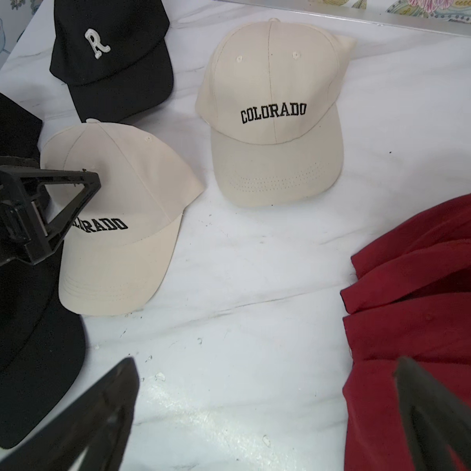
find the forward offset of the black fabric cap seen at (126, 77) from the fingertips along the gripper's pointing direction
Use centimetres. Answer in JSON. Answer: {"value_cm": 38.4}
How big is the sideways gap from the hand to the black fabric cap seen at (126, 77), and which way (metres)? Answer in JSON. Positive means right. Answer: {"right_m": -0.213}
